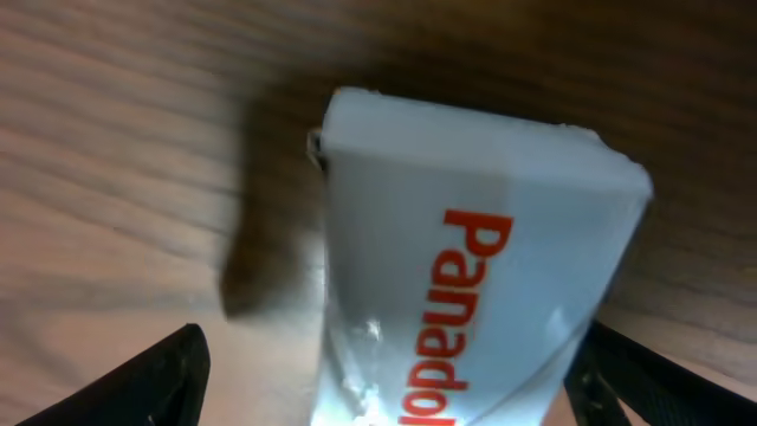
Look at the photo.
TCP aim correction toward the white cardboard Panadol box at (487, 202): 0.6 inches right, 2.0 inches up
the white cardboard Panadol box depth from viewpoint: 2.1 inches
